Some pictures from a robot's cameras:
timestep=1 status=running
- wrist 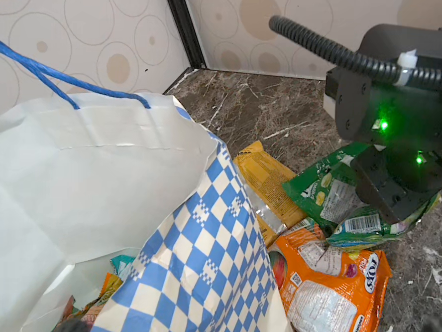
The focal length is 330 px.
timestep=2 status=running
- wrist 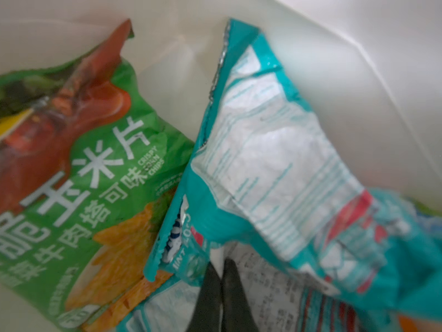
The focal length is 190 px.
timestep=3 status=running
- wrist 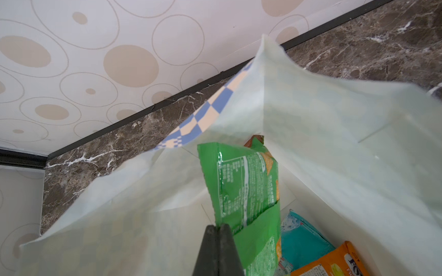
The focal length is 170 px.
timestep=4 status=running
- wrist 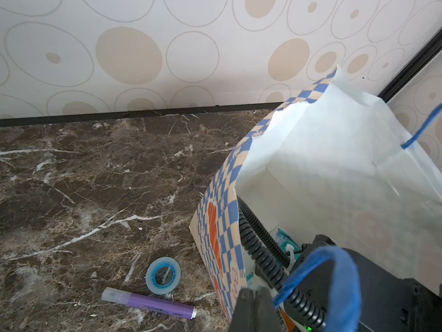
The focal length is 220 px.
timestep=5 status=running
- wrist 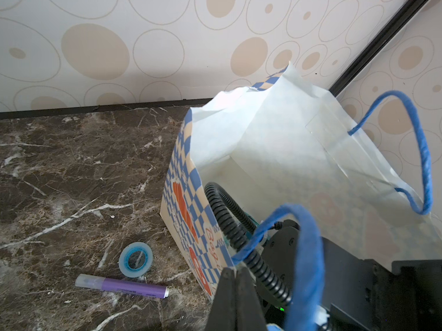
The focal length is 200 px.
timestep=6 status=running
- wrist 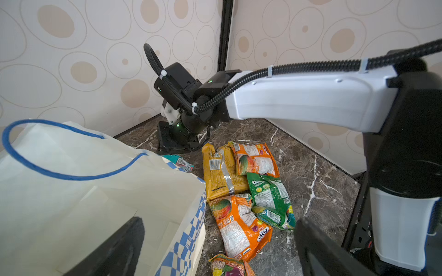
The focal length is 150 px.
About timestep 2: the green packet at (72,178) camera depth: 0.076m
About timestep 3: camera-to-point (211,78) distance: 0.431m
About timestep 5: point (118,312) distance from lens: 0.302m
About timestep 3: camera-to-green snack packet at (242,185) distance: 0.107m
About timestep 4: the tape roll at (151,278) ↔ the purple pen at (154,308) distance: 0.038m
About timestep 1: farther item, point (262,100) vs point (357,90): point (262,100)
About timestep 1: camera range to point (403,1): 0.543m
